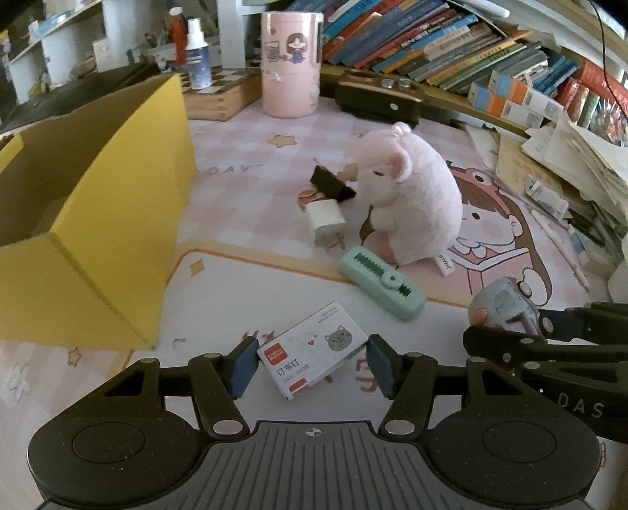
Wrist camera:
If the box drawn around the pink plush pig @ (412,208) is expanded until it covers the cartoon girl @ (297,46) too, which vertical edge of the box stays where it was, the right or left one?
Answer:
right
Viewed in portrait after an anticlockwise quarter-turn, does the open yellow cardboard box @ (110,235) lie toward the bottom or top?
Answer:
bottom
